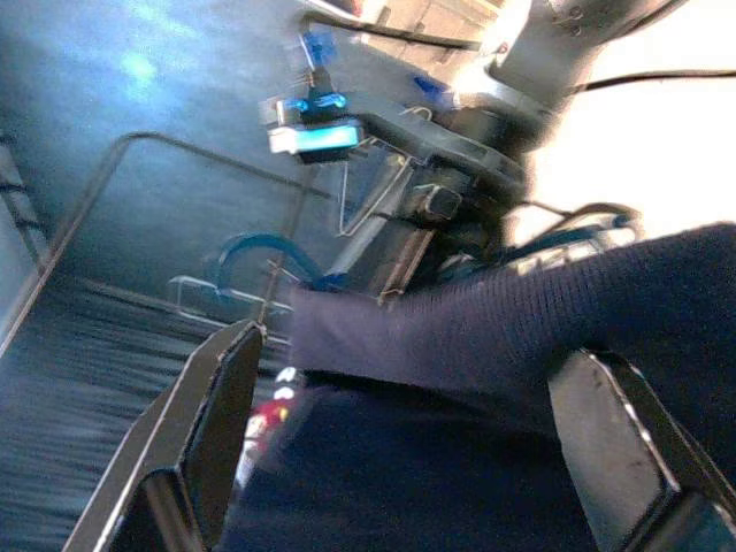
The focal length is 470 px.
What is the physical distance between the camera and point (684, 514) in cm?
6.4

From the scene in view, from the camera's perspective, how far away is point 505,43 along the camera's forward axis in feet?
0.708

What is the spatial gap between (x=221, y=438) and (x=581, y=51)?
0.764ft

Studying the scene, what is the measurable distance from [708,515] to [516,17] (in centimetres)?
22.0

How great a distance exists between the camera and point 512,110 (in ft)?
0.692

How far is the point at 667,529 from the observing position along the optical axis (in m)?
0.066

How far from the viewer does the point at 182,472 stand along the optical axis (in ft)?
0.215

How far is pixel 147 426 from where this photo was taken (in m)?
0.072

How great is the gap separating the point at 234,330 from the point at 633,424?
0.081 meters

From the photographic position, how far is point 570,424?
91 millimetres

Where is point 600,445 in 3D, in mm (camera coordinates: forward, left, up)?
(80, -41, -30)

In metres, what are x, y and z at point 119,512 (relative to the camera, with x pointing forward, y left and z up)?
(0.061, 0.033, -0.031)

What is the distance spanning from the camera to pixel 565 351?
9.3 cm

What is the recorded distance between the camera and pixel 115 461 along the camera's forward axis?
0.068 meters

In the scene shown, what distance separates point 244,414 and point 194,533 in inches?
0.87

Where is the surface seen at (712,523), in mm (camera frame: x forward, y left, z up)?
(62, -46, -33)

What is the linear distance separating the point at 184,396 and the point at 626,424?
7.4cm
